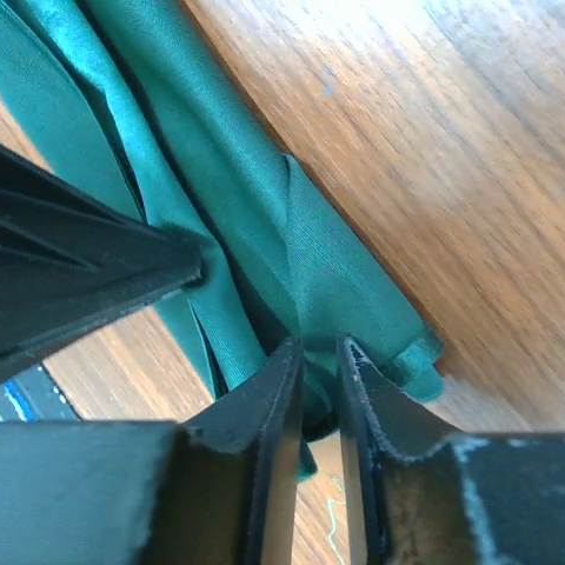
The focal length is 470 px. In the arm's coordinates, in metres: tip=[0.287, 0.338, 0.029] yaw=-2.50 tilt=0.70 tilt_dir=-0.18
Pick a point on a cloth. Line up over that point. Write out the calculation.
Cloth: pixel (113, 85)
Where the gripper would land: (323, 341)
Gap right in the image ≈ -0.081 m
Gap up in the image ≈ 0.079 m
Image right, in the arm's axes = (cos(yaw), sin(yaw)) = (cos(-2.50), sin(-2.50)) = (-0.801, -0.598)
Image up, in the arm's axes = (-sin(yaw), cos(yaw)) = (0.598, -0.801)
Move = gap right · image right + gap up · image up = -0.081 · (-0.801, -0.598) + 0.079 · (0.598, -0.801) = (0.112, -0.015) m
Goal = tip + move = (0.287, 0.338) + (0.112, -0.015) = (0.399, 0.323) m
Distance to move = √(0.112² + (-0.015)²) = 0.113 m
Lined up before the move (within 0.02 m)? 0.113 ≥ 0.02, so no
